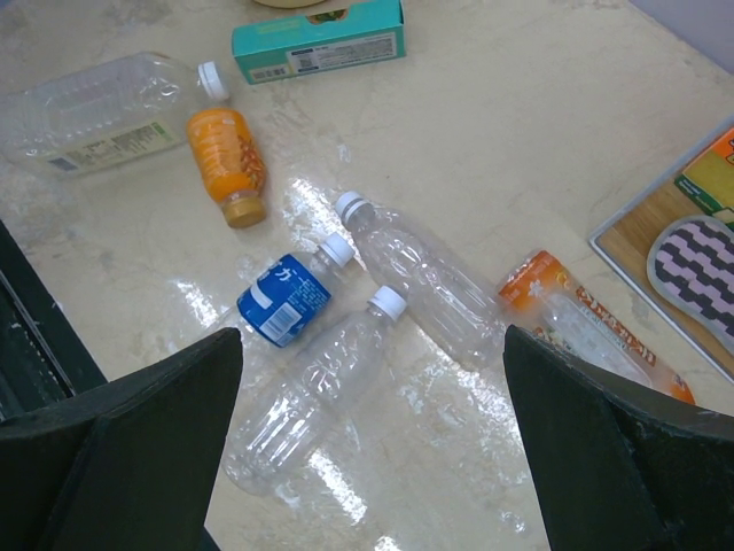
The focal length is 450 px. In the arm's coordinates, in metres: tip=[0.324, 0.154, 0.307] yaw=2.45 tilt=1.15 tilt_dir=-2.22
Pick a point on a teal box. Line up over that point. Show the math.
Teal box: pixel (362, 33)
Where the gripper would land: (402, 384)
Error right in the picture ~ -0.035 m
Error up in the picture ~ 0.358 m
Picture right, in the arm's axes = (cos(yaw), sin(yaw)) = (cos(2.45), sin(2.45)) = (-0.770, 0.638)
Picture up, in the arm's axes = (-sin(yaw), cos(yaw)) = (-0.638, -0.770)
Move = error right * picture right + error up * picture up = -0.035 * (-0.770, 0.638) + 0.358 * (-0.638, -0.770) = (-0.201, -0.298) m
Goal = tip + move = (0.324, 0.154) + (-0.201, -0.298) = (0.123, -0.144) m
Distance to move = sqrt((-0.201)**2 + (-0.298)**2) = 0.359 m
Lined up already (within 0.02 m)? 0.359 >= 0.02, so no
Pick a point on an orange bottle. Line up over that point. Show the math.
Orange bottle: pixel (227, 157)
Where the gripper would land: (402, 384)
Error right in the picture ~ -0.169 m
Error up in the picture ~ 0.217 m
Picture right, in the arm's axes = (cos(yaw), sin(yaw)) = (cos(2.45), sin(2.45)) = (-0.770, 0.638)
Picture up, in the arm's axes = (-sin(yaw), cos(yaw)) = (-0.638, -0.770)
Move = error right * picture right + error up * picture up = -0.169 * (-0.770, 0.638) + 0.217 * (-0.638, -0.770) = (-0.008, -0.275) m
Goal = tip + move = (0.324, 0.154) + (-0.008, -0.275) = (0.316, -0.121) m
Distance to move = sqrt((-0.008)**2 + (-0.275)**2) = 0.275 m
Lined up already (within 0.02 m)? 0.275 >= 0.02, so no
